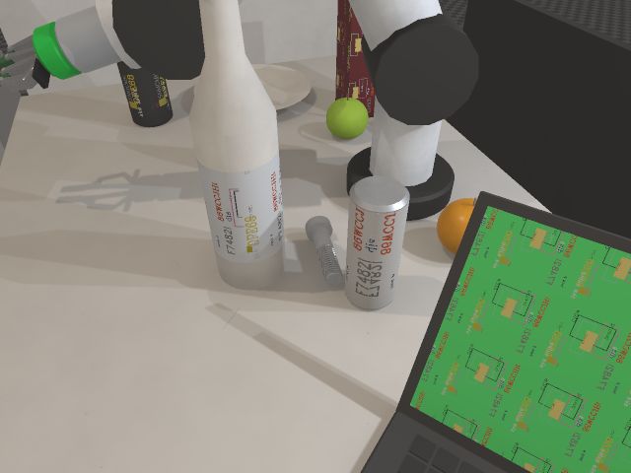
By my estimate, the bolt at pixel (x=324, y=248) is 52.6 centimetres from the camera.
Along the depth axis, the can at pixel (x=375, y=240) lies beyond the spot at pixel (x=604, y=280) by 10.5 centimetres.
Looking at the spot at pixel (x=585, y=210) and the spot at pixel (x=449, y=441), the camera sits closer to the spot at pixel (x=449, y=441).
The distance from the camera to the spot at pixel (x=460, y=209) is 51.9 centimetres.
